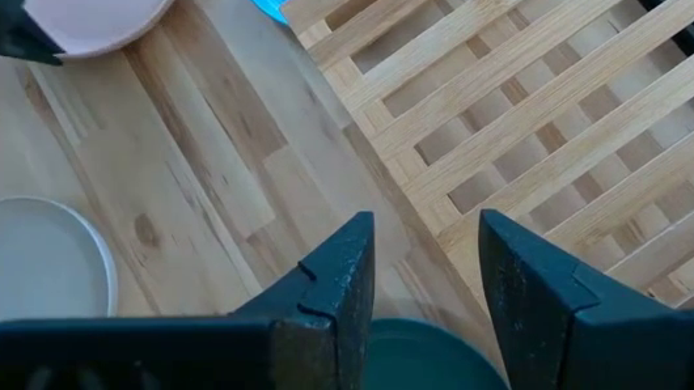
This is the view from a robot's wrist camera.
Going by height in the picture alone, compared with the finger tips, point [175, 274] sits lower.
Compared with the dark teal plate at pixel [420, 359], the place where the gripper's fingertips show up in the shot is higher.
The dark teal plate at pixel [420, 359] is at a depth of 33.7cm.
